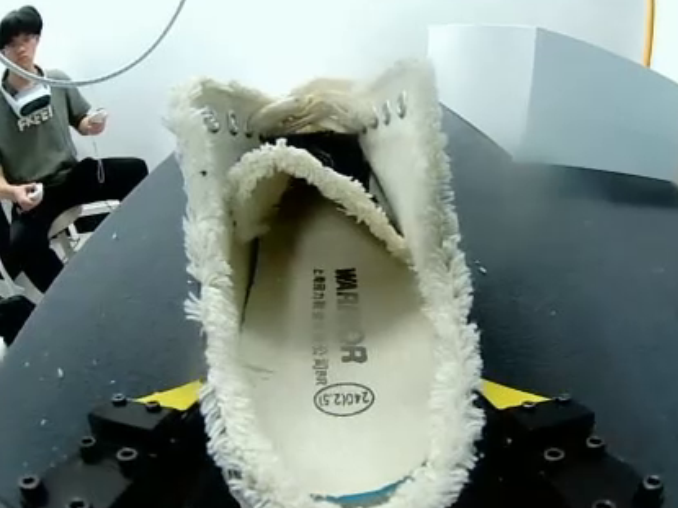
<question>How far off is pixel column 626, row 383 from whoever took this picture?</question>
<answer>4.1 inches</answer>
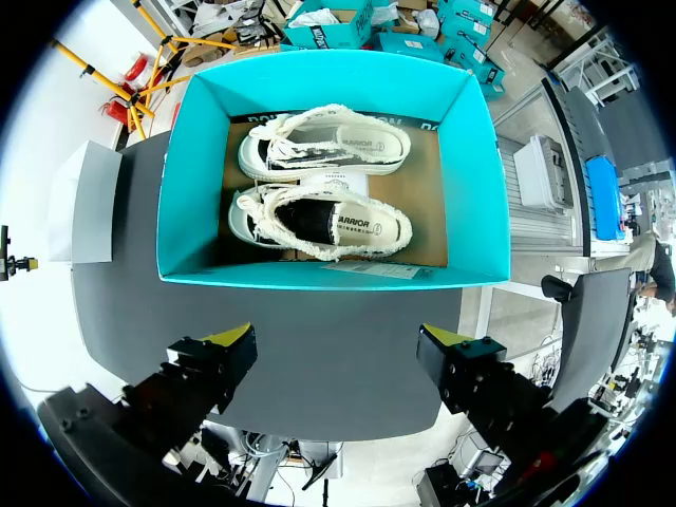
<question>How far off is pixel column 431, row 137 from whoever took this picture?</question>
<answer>13.3 inches</answer>
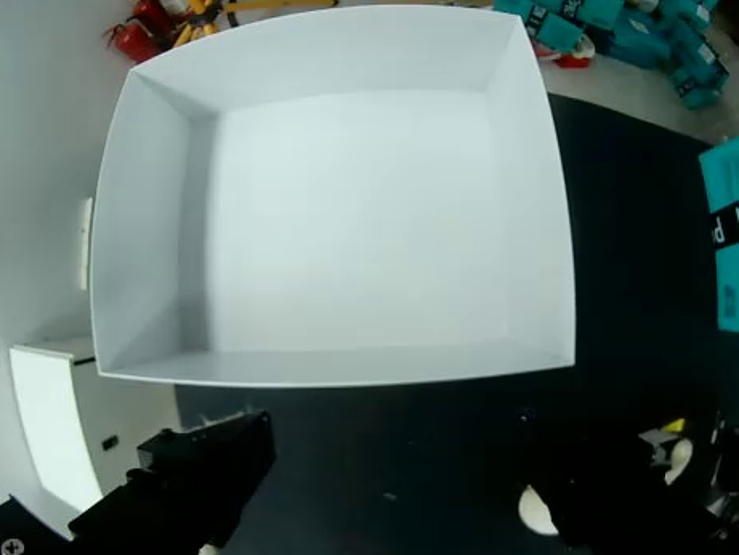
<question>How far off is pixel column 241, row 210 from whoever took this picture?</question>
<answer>14.1 inches</answer>
